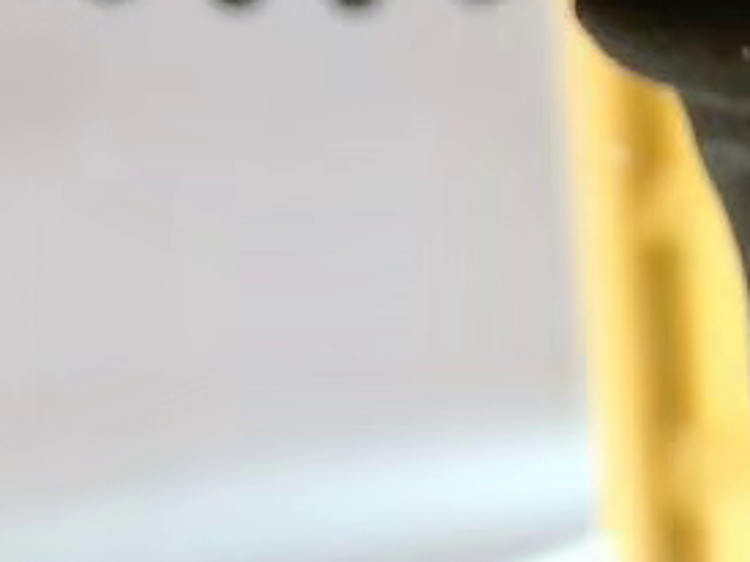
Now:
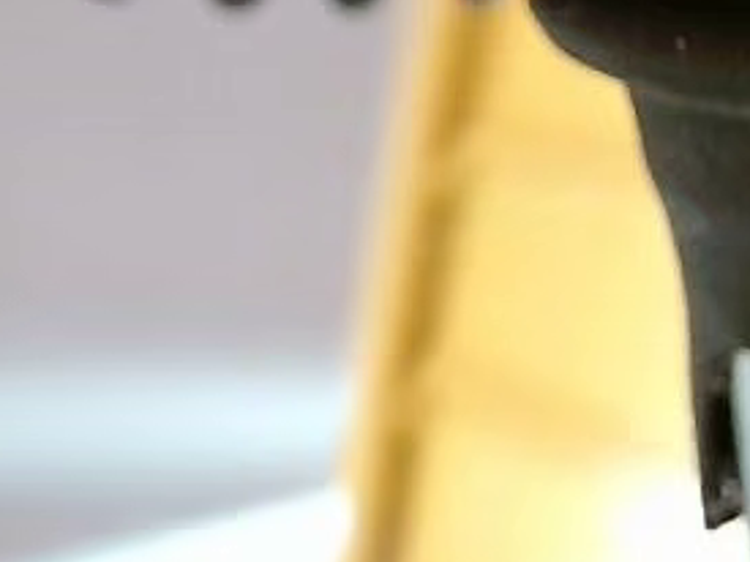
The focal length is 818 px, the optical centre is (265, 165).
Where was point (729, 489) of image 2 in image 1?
on the gripper
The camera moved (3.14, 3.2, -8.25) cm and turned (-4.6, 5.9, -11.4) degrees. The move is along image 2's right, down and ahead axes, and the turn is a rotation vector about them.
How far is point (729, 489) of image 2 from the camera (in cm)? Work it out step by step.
Match in image 1: it moves with the camera, so can't triangulate
Depth ≈ 12.8 cm
